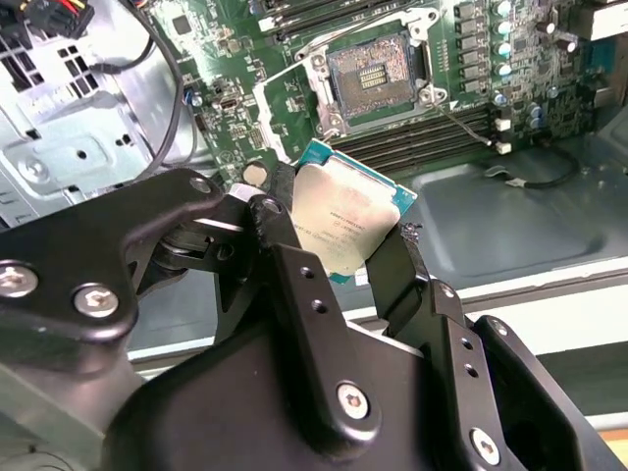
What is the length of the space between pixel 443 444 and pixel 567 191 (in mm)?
258

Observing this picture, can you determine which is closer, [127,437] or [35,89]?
[127,437]

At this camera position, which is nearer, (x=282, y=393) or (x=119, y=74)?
(x=282, y=393)

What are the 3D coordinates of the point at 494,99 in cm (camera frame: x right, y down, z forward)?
(13.7, -10.1, 29.1)

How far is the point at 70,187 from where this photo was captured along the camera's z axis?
25.9 cm

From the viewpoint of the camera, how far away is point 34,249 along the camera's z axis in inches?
2.48

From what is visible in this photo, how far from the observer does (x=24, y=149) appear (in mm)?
240

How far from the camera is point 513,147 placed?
1.046 feet

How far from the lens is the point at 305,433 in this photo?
6.1 centimetres

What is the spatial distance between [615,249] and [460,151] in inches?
5.42

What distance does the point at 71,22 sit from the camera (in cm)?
19.5

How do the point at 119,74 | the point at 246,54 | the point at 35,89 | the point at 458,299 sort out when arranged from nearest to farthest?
the point at 458,299, the point at 35,89, the point at 246,54, the point at 119,74

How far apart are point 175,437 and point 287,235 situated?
5.8 cm

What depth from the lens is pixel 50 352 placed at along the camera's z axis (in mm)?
55

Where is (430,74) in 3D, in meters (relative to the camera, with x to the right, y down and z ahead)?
(0.085, -0.115, 0.280)

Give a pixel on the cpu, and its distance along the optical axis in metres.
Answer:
[345,218], 0.147 metres

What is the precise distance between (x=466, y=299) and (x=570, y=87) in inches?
7.80

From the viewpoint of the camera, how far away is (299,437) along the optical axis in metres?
0.060
